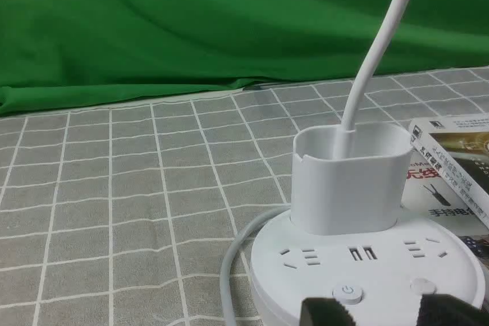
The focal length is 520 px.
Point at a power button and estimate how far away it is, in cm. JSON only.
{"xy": [347, 293], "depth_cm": 29.4}
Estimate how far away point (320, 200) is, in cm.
32.0
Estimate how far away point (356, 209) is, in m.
0.318
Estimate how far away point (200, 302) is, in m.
0.336
